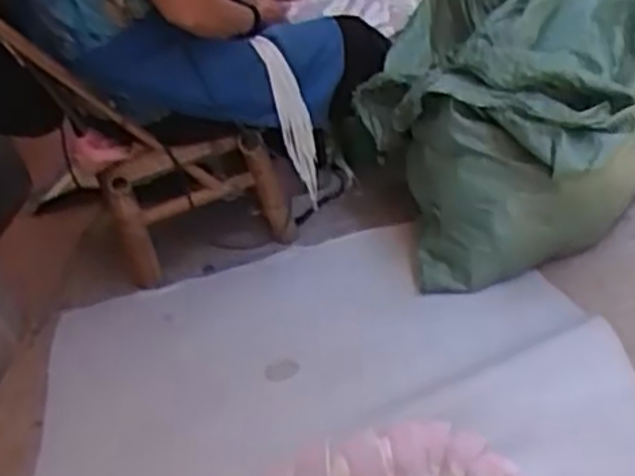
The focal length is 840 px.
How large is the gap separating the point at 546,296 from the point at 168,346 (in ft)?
2.024

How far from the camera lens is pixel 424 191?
1436 mm

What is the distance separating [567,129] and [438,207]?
0.980 feet

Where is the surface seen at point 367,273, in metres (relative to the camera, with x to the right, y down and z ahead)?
(0.089, 0.061, 1.455)

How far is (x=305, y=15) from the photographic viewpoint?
156.1cm

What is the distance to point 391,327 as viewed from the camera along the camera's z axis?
4.356 ft

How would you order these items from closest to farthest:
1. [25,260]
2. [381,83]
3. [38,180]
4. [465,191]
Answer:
[465,191]
[381,83]
[25,260]
[38,180]

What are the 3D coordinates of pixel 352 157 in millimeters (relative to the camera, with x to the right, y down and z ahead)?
(79, -169, 1802)

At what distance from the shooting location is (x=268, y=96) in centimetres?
149.1

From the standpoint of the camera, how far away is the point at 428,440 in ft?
2.810

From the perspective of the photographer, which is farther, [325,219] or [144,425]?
[325,219]

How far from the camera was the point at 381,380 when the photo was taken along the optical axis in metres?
1.279

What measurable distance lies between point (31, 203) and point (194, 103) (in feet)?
2.033

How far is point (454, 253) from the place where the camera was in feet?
4.394

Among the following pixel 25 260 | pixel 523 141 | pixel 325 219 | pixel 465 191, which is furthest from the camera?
pixel 25 260

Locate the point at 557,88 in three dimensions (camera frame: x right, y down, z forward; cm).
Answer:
(35.6, -22.5, 121.7)

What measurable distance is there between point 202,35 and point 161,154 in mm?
218

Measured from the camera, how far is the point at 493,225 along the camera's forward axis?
1279 millimetres

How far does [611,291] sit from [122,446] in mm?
800

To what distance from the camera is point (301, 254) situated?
62.24 inches

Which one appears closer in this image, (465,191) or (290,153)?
(465,191)

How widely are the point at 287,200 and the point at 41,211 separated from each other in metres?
0.547
